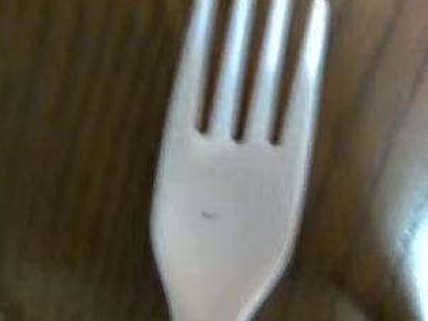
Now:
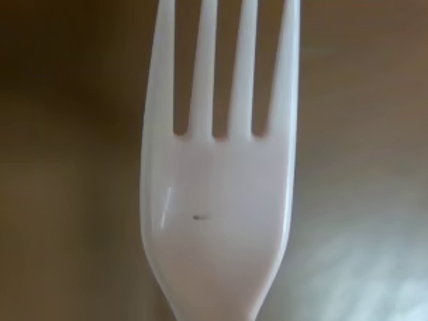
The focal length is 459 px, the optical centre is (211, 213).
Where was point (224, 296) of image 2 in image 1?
moved
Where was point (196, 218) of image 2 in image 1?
moved
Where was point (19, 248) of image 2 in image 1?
out of view
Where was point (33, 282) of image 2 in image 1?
out of view
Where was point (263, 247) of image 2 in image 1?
moved
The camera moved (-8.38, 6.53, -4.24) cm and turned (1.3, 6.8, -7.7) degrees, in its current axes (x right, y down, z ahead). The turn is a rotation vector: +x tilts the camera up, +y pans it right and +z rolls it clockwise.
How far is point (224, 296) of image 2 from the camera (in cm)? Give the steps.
Same point in image 1: it moved, so can't triangulate
Depth ≈ 8.4 cm
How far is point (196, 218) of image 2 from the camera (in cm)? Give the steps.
Same point in image 1: it moved, so can't triangulate
Depth ≈ 8.1 cm
